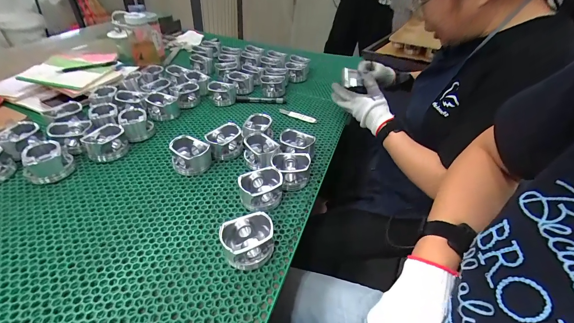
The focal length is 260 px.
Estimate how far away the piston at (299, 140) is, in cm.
58.3
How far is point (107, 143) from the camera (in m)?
0.533
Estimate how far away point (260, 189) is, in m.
0.448
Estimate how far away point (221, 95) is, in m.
0.730
